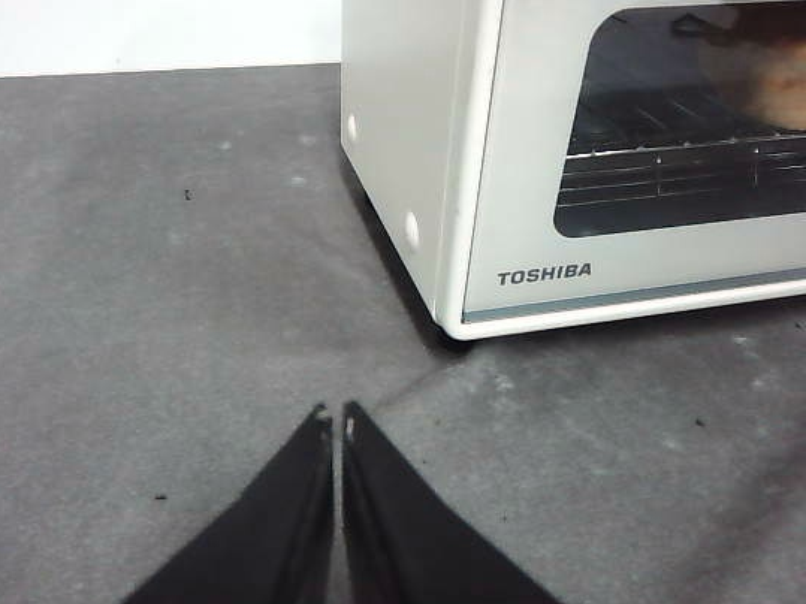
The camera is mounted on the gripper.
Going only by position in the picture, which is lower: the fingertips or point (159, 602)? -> Point (159, 602) is lower in the picture.
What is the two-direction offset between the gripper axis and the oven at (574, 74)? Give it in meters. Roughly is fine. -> You'd move 0.08 meters right and 0.05 meters up.
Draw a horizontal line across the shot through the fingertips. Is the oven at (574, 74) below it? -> No.
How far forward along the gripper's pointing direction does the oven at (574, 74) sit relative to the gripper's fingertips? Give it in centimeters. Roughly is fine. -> About 12 centimeters, forward only.
